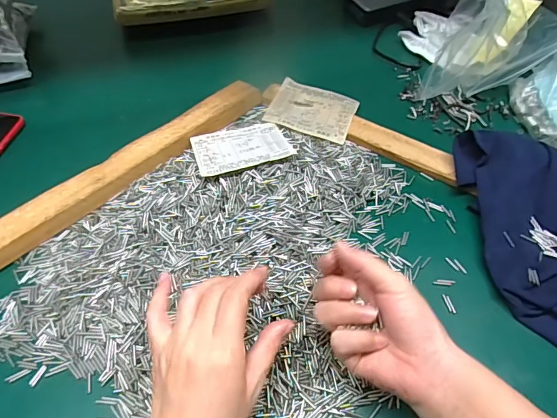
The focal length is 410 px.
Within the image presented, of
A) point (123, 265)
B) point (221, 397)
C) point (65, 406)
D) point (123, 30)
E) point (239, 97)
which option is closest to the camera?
point (221, 397)

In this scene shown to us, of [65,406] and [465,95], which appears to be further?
[465,95]

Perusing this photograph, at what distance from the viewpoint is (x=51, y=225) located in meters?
0.432

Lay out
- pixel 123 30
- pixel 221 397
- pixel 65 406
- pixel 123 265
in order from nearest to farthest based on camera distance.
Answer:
pixel 221 397, pixel 65 406, pixel 123 265, pixel 123 30

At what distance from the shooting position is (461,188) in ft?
1.572

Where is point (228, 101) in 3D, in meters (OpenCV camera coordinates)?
(-0.065, -0.140, 0.538)

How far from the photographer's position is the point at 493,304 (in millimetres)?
394

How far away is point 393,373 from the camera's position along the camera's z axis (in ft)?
0.951

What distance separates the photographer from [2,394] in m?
0.346

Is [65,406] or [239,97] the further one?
[239,97]

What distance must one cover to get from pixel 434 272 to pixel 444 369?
147 millimetres

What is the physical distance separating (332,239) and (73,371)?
269 mm

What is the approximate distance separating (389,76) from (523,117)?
0.619 feet

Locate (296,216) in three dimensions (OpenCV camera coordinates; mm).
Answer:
(19, 8, 443)

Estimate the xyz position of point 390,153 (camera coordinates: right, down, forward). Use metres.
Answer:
(0.137, -0.069, 0.507)

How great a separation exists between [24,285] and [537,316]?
491 mm

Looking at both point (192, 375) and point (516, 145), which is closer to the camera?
point (192, 375)

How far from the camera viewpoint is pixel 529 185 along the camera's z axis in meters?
0.441

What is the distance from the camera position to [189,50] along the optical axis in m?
0.742

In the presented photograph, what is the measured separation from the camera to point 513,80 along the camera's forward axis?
1.831 ft

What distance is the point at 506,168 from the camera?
43.9 cm

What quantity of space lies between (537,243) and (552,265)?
1.22 inches

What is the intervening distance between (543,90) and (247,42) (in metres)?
0.480
